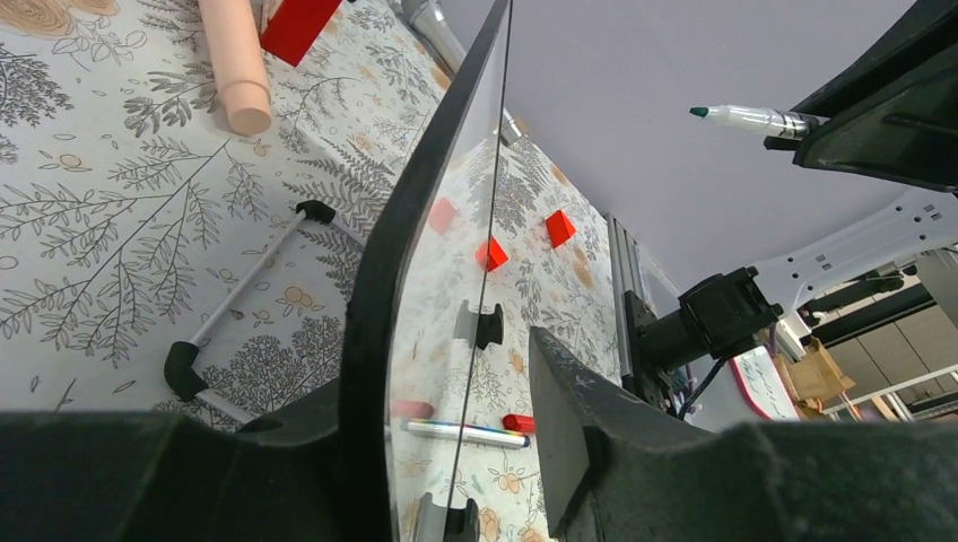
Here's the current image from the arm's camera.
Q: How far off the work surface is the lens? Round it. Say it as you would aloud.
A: twenty-two centimetres
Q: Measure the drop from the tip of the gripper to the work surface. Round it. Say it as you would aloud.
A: thirteen centimetres
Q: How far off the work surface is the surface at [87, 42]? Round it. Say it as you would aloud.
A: zero centimetres
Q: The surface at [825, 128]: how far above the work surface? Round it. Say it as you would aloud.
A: twenty-five centimetres
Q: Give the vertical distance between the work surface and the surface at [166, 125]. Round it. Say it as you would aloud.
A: zero centimetres
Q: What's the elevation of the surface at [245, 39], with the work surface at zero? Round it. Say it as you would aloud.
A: three centimetres
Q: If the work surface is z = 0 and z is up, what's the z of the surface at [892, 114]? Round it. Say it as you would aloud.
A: twenty-seven centimetres
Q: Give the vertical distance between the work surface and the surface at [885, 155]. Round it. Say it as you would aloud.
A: twenty-six centimetres
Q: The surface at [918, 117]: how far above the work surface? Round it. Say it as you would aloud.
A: twenty-seven centimetres
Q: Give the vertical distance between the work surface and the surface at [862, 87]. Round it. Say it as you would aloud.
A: twenty-seven centimetres
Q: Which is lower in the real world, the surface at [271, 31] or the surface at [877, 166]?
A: the surface at [271, 31]
